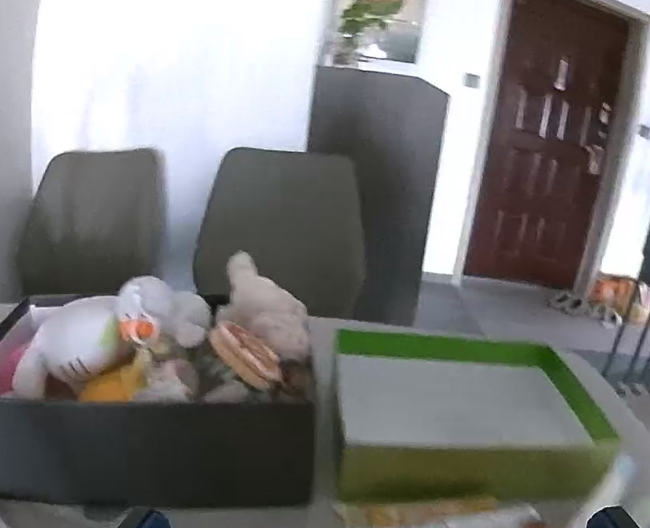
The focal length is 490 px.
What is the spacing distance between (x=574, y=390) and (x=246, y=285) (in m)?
0.368

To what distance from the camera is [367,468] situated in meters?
0.375

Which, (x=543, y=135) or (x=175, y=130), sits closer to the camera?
(x=175, y=130)

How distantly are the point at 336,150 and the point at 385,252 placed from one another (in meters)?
0.348

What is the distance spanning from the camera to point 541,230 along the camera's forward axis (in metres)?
3.122

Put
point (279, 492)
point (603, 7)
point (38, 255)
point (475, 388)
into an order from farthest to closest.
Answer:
1. point (603, 7)
2. point (38, 255)
3. point (475, 388)
4. point (279, 492)

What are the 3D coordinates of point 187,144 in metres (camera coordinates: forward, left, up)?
(1.581, 0.461, 0.411)

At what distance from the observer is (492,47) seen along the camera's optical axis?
2.634m

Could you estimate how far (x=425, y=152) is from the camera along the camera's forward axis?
4.606 feet

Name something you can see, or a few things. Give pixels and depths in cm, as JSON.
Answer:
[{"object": "dark box", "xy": [136, 445], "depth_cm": 33.9}, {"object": "empty green box", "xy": [464, 413], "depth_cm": 45.8}]

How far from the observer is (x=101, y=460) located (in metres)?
0.340

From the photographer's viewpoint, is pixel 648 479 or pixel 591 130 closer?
pixel 648 479

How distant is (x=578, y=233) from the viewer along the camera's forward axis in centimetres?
311.5

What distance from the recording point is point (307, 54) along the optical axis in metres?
1.487

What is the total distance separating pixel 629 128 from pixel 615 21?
0.768 meters

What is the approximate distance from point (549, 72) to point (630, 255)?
1387 mm

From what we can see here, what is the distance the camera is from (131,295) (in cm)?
38.5

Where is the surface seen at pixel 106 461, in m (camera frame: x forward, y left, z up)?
(0.340, 0.178, -0.146)
